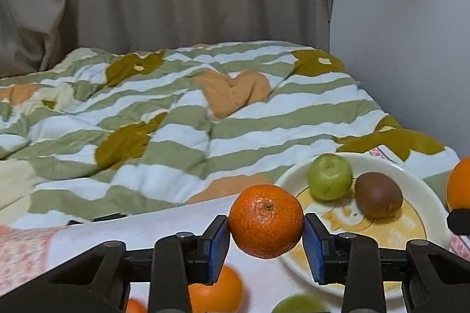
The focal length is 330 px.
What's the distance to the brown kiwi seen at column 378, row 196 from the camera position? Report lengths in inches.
Looks like 13.4 in.
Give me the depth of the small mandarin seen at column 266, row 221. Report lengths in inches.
Close to 5.4 in.
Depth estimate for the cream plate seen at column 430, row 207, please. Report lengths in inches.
The camera is 13.6 in from the cream plate seen at column 430, row 207.
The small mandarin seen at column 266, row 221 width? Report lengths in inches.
1.3 in wide.
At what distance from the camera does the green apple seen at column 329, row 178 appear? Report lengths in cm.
Looks like 35.6 cm.
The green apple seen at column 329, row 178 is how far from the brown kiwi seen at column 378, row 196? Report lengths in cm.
That's roughly 5.8 cm.
